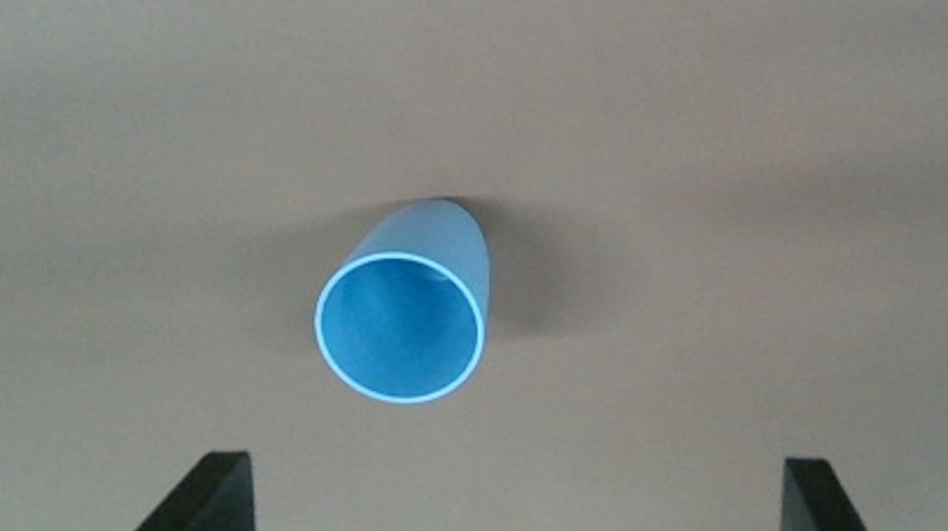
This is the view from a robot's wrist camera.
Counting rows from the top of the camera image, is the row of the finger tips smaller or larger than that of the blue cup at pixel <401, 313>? Larger
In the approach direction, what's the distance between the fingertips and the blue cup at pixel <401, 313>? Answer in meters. 0.321 m
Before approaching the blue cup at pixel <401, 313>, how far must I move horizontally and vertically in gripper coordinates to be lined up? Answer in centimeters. Left: 8.6 cm, then down: 6.5 cm
